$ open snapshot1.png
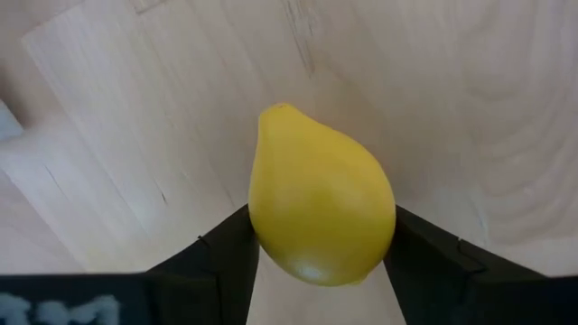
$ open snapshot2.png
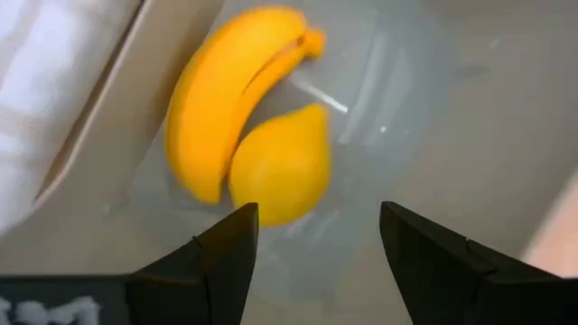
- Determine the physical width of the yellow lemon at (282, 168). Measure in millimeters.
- approx. 42mm
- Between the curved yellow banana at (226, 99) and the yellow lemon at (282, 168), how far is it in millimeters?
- approx. 34mm
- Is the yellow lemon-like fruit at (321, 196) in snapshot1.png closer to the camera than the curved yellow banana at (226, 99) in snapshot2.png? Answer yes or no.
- yes
